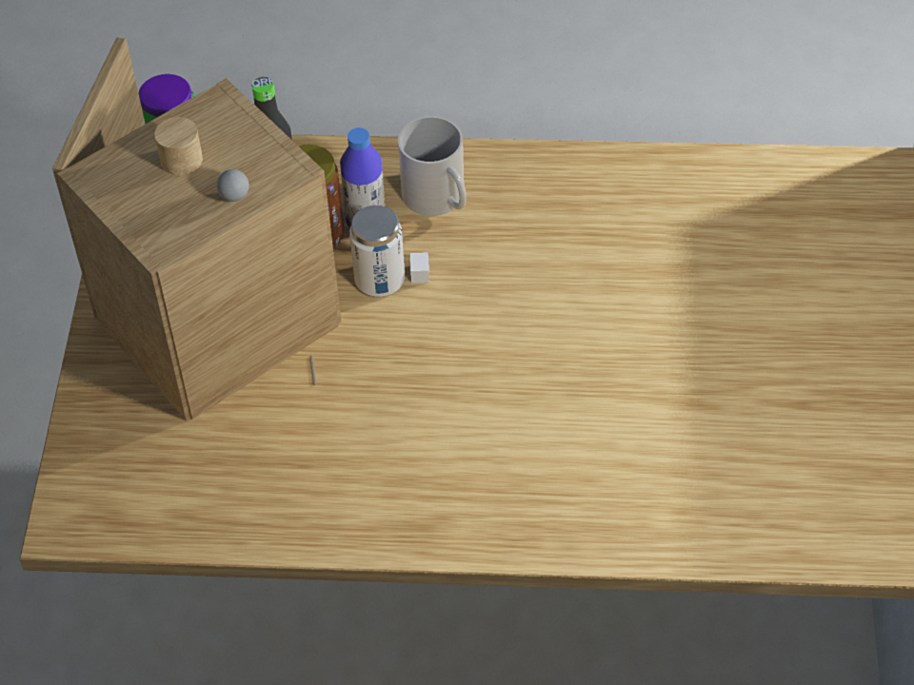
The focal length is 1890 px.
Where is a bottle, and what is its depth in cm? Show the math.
Pixel: (361, 174)
Edge pixels: (342, 178), (382, 175)
Apparent size = sqrt((382 - 342)^2 + (178 - 175)^2) = 40 px
Actual size: about 5.5 cm
Distance from the camera = focal length * actual size / apparent size = 1890 * 5.5 / 40 = 259.9 cm
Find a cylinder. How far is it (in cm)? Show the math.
Pixel: (178, 146)
Edge pixels: (173, 118), (184, 174)
Apparent size = sqrt((184 - 173)^2 + (174 - 118)^2) = 57 px
Actual size: about 7.1 cm
Distance from the camera = focal length * actual size / apparent size = 1890 * 7.1 / 57 = 235.4 cm
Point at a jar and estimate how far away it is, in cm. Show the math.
Pixel: (377, 250)
Edge pixels: (373, 205), (381, 295)
Apparent size = sqrt((381 - 373)^2 + (295 - 205)^2) = 90 px
Actual size: about 13.1 cm
Distance from the camera = focal length * actual size / apparent size = 1890 * 13.1 / 90 = 275.1 cm
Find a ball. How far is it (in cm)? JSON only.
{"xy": [232, 185], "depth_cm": 230.2}
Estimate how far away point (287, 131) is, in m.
2.625
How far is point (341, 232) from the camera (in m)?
2.680
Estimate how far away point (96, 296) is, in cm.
254.2
